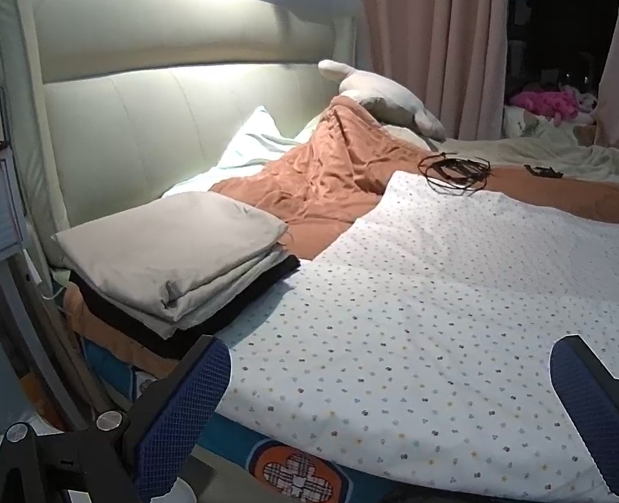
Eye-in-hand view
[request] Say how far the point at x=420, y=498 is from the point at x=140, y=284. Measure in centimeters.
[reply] 39.8 centimeters
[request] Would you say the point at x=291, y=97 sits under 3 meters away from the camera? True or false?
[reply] true
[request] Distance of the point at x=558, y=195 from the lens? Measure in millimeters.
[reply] 940 millimeters
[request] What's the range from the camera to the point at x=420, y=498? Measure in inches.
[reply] 12.3 inches
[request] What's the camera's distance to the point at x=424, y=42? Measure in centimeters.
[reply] 168.3 centimeters
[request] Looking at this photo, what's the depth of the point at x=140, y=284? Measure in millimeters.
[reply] 459 millimeters
